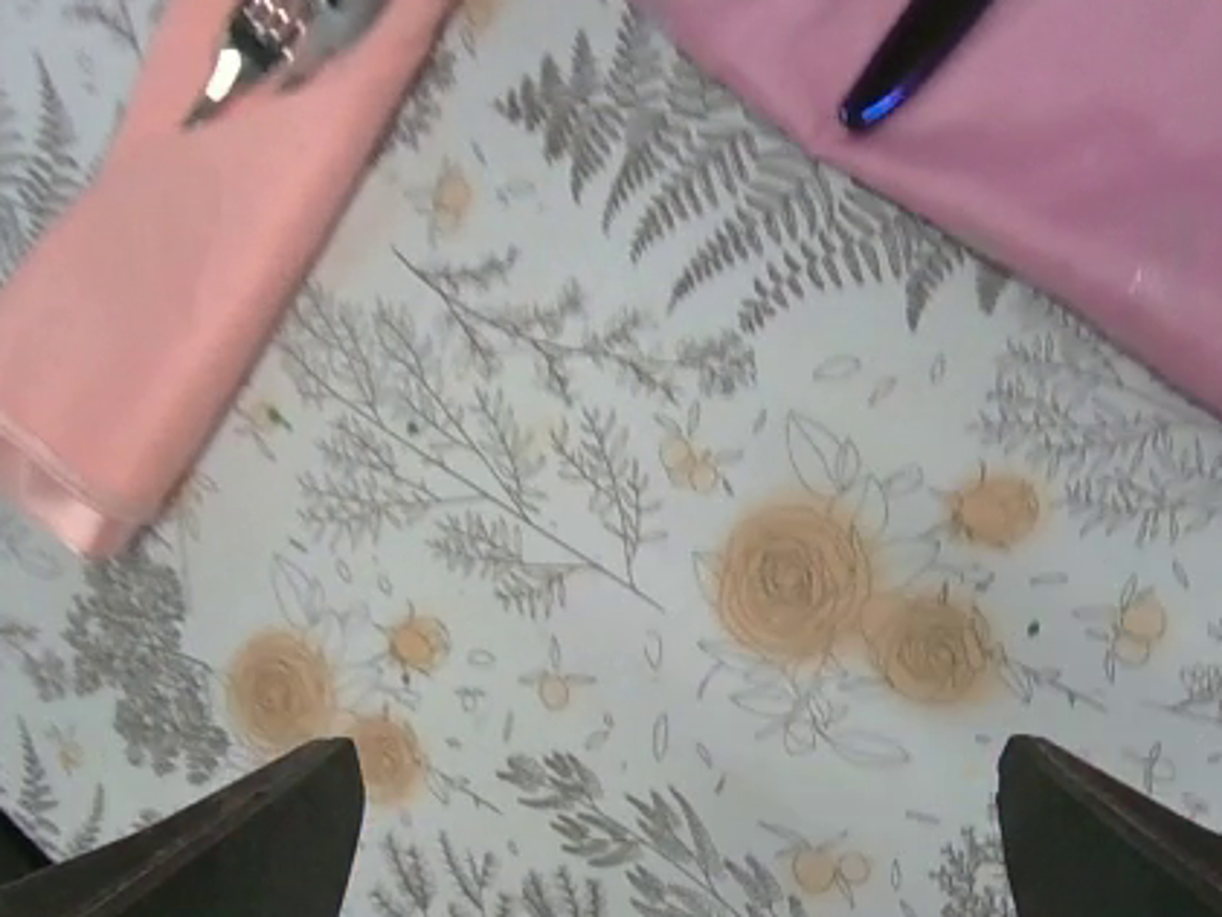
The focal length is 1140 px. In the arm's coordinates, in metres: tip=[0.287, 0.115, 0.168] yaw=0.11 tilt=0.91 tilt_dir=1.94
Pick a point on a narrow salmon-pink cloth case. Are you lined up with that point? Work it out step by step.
Narrow salmon-pink cloth case: pixel (100, 367)
Going straight down, the gripper lands at: (876, 686)
Gap right in the image ≈ -0.242 m
Gap up in the image ≈ 0.097 m
Image right, in the arm's axes = (cos(yaw), sin(yaw)) = (cos(0.11), sin(0.11)) = (0.994, 0.110)
Image up, in the arm's axes = (-sin(yaw), cos(yaw)) = (-0.110, 0.994)
Move = gap right × image right + gap up × image up = -0.242 × (0.994, 0.110) + 0.097 × (-0.110, 0.994) = (-0.251, 0.070) m
New position = tip + move = (0.287, 0.115) + (-0.251, 0.070) = (0.036, 0.185) m
Length of the move = √((-0.251)² + 0.070²) = 0.261 m
Lined up (within 0.02 m)? 0.261 ≥ 0.02, so no
